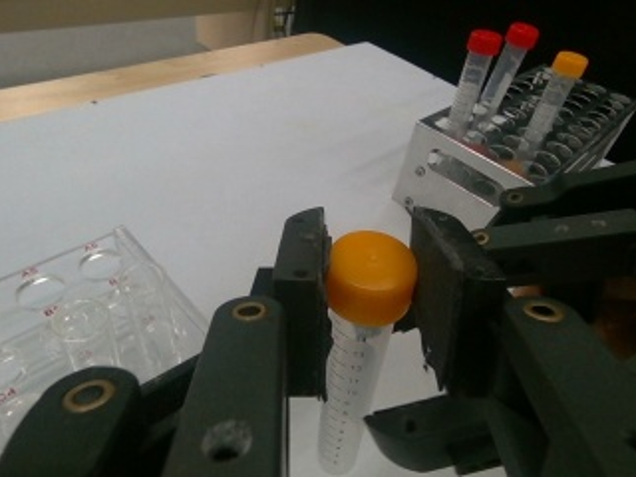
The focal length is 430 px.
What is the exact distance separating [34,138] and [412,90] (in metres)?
0.406

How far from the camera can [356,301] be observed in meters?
0.083

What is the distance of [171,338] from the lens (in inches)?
6.50

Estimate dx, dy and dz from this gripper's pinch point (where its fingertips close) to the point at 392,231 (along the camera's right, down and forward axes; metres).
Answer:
(0.047, -0.013, 0.222)

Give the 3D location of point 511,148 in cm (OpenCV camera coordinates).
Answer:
(13.9, -6.5, 30.7)

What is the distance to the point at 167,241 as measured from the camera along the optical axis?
296mm

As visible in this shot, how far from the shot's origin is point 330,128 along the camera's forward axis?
0.438 m

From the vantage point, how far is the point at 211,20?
210.0cm

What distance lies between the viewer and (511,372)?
0.068m

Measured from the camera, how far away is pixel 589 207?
0.149 m

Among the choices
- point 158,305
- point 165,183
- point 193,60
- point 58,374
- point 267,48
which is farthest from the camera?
point 267,48

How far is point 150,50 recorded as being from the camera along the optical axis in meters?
2.036

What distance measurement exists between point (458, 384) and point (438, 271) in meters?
0.021

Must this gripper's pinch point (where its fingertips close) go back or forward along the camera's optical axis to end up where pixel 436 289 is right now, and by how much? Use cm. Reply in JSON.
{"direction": "back", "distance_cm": 2.9}

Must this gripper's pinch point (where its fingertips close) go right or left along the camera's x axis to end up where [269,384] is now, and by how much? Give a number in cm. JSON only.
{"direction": "left", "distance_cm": 1.7}

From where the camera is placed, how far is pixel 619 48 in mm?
800

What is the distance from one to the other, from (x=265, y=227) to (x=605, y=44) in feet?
2.810

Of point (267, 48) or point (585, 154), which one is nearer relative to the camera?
point (585, 154)

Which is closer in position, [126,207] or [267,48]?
[126,207]

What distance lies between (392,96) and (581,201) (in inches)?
15.58

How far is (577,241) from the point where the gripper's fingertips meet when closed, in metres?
0.068

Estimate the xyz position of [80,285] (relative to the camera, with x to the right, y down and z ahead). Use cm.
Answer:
(-9.7, 1.9, 17.7)

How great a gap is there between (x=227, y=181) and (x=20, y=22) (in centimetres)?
133.8

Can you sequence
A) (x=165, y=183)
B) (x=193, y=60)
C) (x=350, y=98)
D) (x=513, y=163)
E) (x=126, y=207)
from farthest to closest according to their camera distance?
(x=193, y=60), (x=350, y=98), (x=165, y=183), (x=126, y=207), (x=513, y=163)

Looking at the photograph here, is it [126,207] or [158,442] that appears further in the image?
[126,207]

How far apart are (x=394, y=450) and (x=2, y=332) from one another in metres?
0.144

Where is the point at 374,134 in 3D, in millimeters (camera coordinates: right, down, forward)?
(58, -107, 441)
